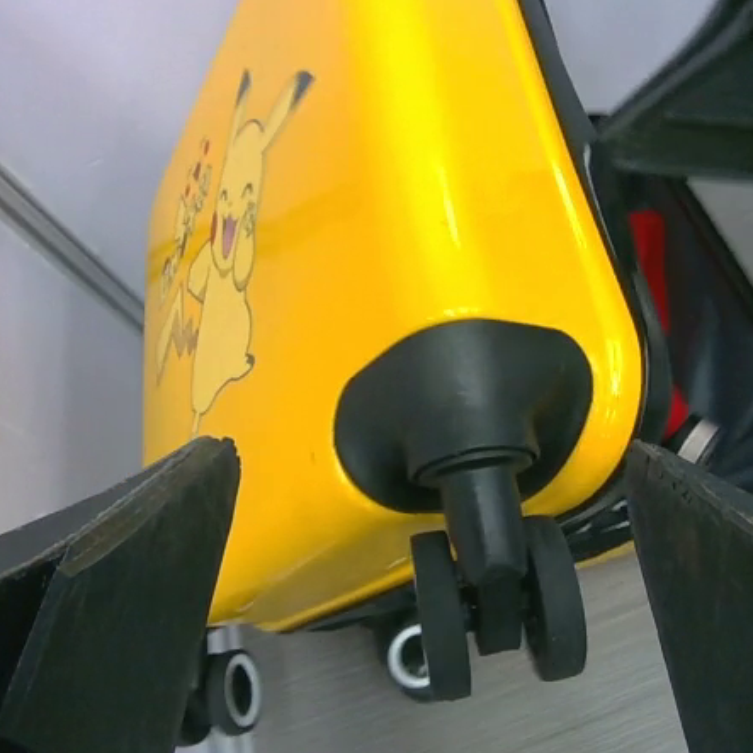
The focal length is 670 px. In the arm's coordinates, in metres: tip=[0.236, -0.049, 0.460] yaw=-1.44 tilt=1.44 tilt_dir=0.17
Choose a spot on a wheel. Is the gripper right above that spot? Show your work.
Wheel: pixel (441, 617)
Where the gripper would land: (478, 524)
Gap right in the image ≈ -0.016 m
Gap up in the image ≈ -0.021 m
Image right, in the arm's axes = (cos(yaw), sin(yaw)) = (cos(-1.44), sin(-1.44)) = (0.130, -0.991)
Image up, in the arm's axes = (-sin(yaw), cos(yaw)) = (0.991, 0.130)
Move = gap right × image right + gap up × image up = -0.016 × (0.130, -0.991) + (-0.021) × (0.991, 0.130) = (-0.023, 0.013) m
Goal = tip + move = (0.236, -0.049) + (-0.023, 0.013) = (0.213, -0.036) m
Length of the move = √((-0.023)² + 0.013²) = 0.026 m
Lined up (within 0.02 m)? 0.026 ≥ 0.02, so no
